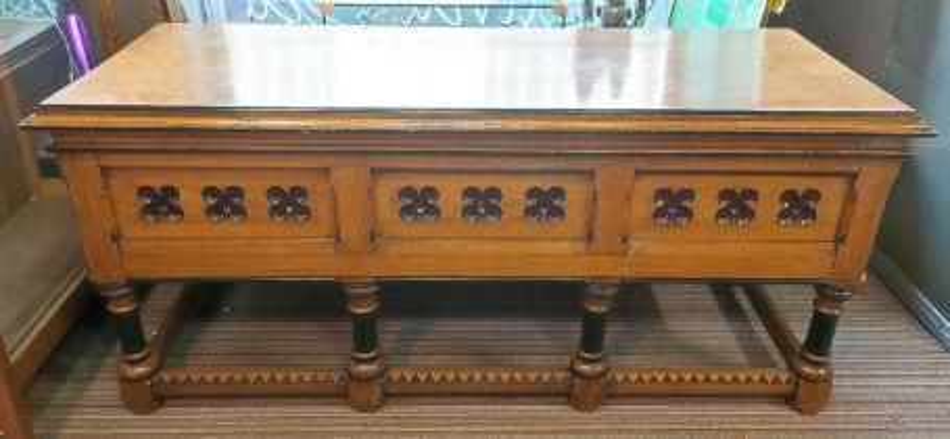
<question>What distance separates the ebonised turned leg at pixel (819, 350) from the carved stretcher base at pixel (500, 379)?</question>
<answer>Approximately 0.79 m</answer>
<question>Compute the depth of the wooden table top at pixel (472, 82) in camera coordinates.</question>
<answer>Approximately 2.84 m</answer>
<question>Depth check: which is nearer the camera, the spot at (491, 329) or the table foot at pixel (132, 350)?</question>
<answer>The table foot at pixel (132, 350)</answer>
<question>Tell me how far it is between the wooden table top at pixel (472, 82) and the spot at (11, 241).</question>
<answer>Approximately 1.45 m</answer>
